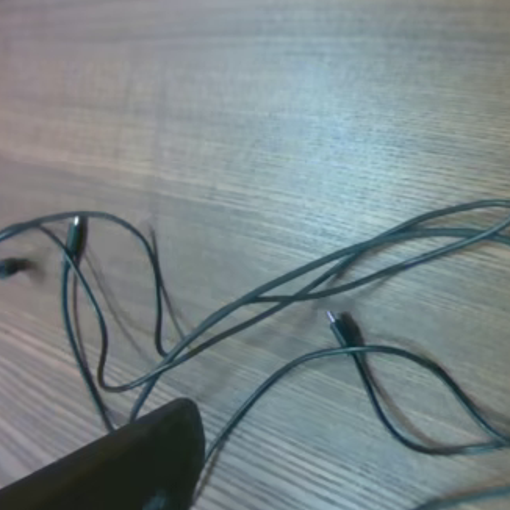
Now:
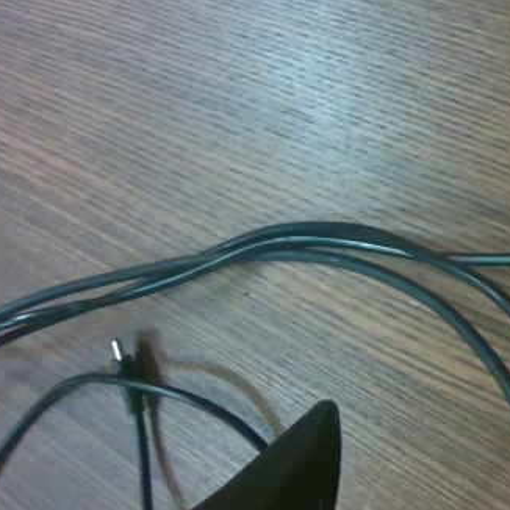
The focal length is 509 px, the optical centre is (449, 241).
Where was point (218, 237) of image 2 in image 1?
[399, 222]
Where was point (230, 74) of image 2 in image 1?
[396, 122]
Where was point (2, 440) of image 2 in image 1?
[252, 391]
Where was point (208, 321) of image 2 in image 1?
[398, 277]
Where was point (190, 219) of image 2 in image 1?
[378, 215]
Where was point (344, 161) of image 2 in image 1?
[479, 160]
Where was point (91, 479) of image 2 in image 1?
[322, 403]
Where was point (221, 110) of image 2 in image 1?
[393, 145]
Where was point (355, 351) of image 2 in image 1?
[501, 273]
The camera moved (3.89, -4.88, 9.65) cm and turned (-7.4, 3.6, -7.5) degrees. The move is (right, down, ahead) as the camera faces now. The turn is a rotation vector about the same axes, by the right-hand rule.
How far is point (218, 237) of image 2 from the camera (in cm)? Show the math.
In image 1: (399, 222)
Lens distortion: small
Corrected for the turn = (399, 222) rotated by (7.4, -3.6, 7.5) degrees = (373, 147)
Parallax in x = 373 - 218 = 155 px
Pixels from centre = 373 - 449 = -76 px
Depth = (focal length × move right - pixels from centre × move ahead) / parallax = (509 × 3.89 - (-76) × 9.65) / 155 = (1980.01 - (-733.4)) / 155 = 2713.41 / 155 = 17.5 cm
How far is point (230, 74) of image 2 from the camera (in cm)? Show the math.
In image 1: (396, 122)
Lens distortion: small
Corrected for the turn = (396, 122) rotated by (7.4, -3.6, 7.5) degrees = (382, 41)
Parallax in x = 382 - 230 = 152 px
Pixels from centre = 382 - 449 = -67 px
Depth = (focal length × move right - pixels from centre × move ahead) / parallax = (509 × 3.89 - (-67) × 9.65) / 152 = (1980.01 - (-646.55)) / 152 = 2626.56 / 152 = 17.3 cm
